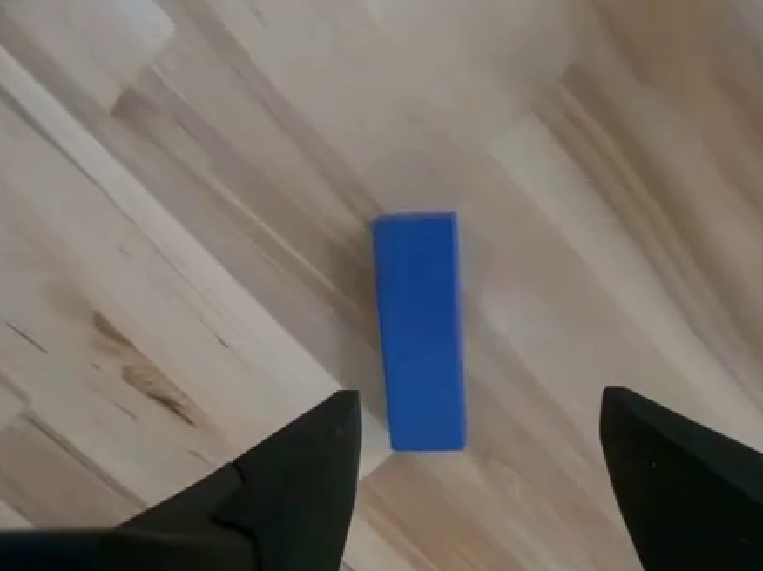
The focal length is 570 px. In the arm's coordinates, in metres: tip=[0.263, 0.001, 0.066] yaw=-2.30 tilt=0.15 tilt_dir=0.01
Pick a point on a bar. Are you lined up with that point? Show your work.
Bar: pixel (422, 331)
Where the gripper would land: (492, 313)
Error right in the picture ≈ -0.022 m
Error up in the picture ≈ -0.004 m
Picture right, in the arm's axes = (cos(yaw), sin(yaw)) = (cos(-2.30), sin(-2.30)) = (-0.666, -0.746)
Picture up, in the arm's axes = (-sin(yaw), cos(yaw)) = (0.746, -0.666)
Move = error right · picture right + error up · picture up = -0.022 · (-0.666, -0.746) + (-0.004) · (0.746, -0.666) = (0.012, 0.019) m
New position = tip + move = (0.263, 0.001) + (0.012, 0.019) = (0.275, 0.020) m
Distance to move = √(0.012² + 0.019²) = 0.022 m
Lined up (within 0.02 m)? 0.022 ≥ 0.02, so no
